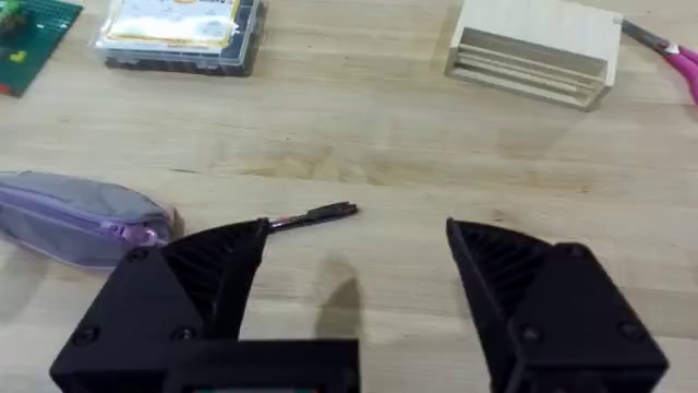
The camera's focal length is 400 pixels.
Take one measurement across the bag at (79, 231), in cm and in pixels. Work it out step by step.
True size ≈ 8.9 cm
Endpoints: (74, 264), (89, 180)
Size in pixels = √((89 - 74)² + (264 - 180)²) = 85 px
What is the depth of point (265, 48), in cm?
53.2
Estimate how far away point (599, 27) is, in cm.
46.5
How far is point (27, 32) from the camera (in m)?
0.55
